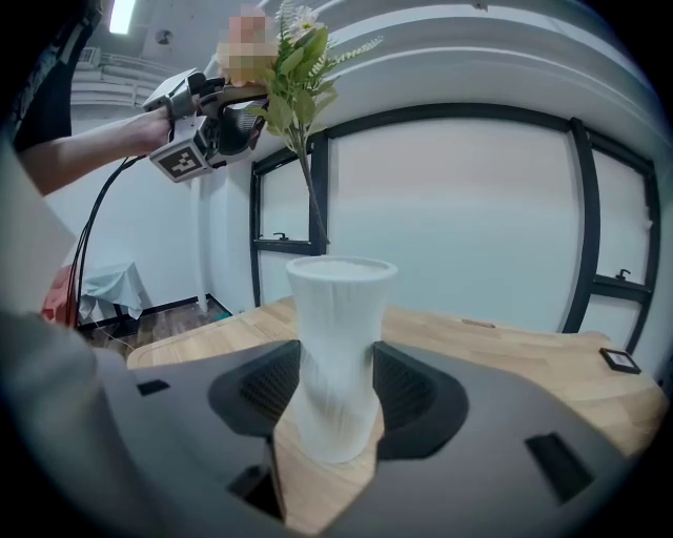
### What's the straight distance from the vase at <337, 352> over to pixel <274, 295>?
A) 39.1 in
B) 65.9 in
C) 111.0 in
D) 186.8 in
B

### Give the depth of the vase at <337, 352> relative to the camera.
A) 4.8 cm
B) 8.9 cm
B

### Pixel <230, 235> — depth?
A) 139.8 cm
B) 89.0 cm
A

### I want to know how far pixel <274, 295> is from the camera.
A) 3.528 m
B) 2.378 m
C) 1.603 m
C

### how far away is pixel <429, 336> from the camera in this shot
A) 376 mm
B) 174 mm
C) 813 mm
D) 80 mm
A

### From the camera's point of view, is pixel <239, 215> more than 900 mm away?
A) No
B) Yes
B

